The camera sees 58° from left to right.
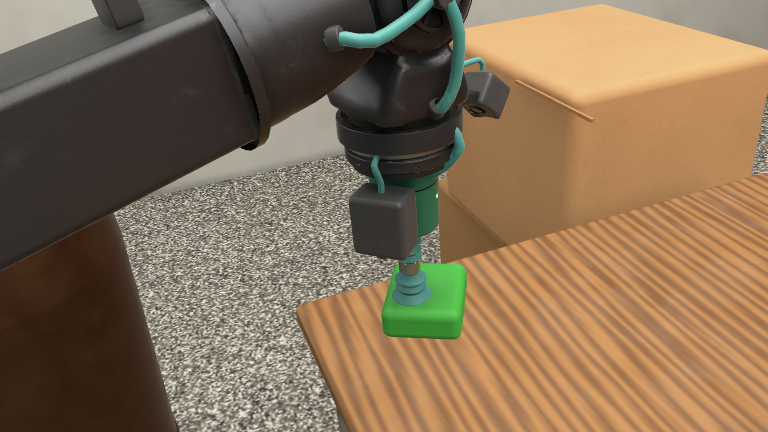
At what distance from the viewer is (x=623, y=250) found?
839mm

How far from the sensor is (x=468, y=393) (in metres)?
0.648

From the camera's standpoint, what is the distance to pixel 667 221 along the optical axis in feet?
2.918

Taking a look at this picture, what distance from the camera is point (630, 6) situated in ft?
10.381

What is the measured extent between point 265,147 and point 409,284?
246.5 centimetres

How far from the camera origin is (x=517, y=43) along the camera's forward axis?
4.018 feet

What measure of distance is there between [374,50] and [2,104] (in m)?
0.153

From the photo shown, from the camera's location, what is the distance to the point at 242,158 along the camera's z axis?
2.802 metres

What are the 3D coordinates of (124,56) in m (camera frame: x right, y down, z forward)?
(-0.095, -0.058, 0.253)

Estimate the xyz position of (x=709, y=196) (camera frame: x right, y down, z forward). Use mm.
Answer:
(441, -26, 938)

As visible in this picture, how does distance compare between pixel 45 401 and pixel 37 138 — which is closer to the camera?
pixel 37 138

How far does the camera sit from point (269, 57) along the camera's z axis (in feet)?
0.922

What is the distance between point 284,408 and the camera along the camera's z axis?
5.437 ft

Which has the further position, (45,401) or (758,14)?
(758,14)

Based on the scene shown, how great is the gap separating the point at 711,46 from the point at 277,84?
1.038 meters

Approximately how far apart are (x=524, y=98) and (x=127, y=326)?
2.391 ft

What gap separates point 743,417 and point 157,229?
7.245ft

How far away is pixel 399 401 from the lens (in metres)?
0.646

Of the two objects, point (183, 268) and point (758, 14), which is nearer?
point (183, 268)

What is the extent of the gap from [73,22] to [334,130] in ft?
3.443

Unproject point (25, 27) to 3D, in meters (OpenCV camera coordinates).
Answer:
(-1.202, -0.632, 2.323)

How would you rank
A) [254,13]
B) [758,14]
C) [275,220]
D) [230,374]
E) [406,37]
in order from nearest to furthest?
[254,13] → [406,37] → [230,374] → [275,220] → [758,14]

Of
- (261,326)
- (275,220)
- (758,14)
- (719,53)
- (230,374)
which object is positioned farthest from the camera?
(758,14)
